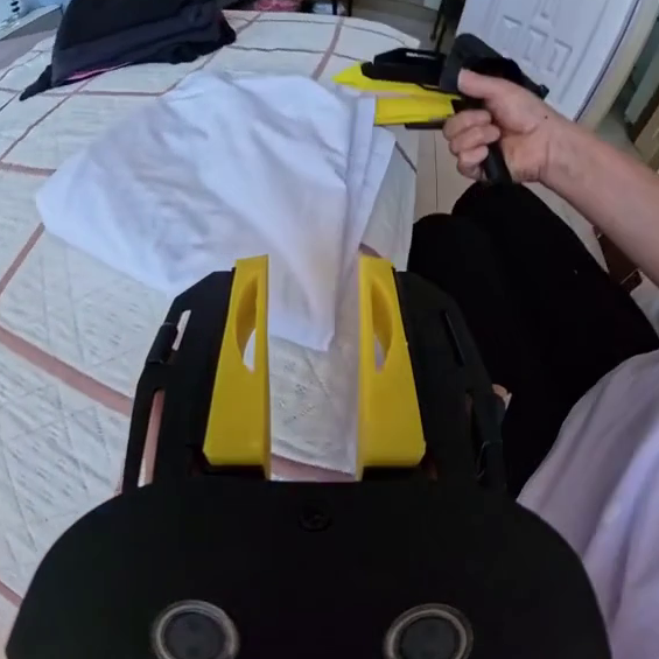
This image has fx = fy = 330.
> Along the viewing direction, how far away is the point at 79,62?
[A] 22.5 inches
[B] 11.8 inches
B
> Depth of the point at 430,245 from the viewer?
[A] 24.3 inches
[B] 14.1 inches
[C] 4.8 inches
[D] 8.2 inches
B
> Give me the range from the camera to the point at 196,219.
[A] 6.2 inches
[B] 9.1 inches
B
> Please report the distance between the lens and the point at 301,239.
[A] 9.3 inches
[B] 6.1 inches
A
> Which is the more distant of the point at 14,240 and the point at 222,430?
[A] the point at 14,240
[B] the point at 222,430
A
